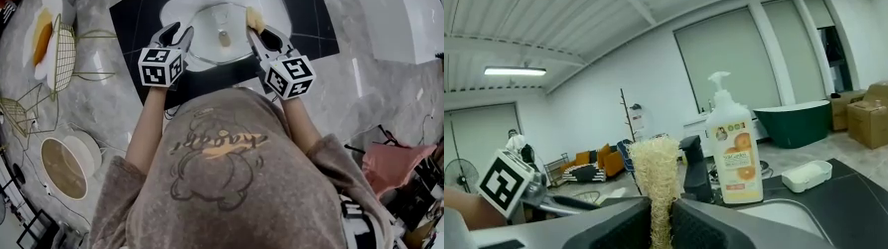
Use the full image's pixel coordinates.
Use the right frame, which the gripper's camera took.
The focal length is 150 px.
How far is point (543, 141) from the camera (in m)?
3.697
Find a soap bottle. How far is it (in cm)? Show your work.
Location: (730, 152)
Edge pixels: (710, 142), (754, 133)
Size in the image = sqrt((754 - 710)^2 + (142 - 133)^2) = 45 px
True size ≈ 9.4 cm
Distance = focal length * true size / size in the image = 150 * 9.4 / 45 = 31.3 cm
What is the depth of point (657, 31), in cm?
291.3
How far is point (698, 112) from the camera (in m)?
2.945
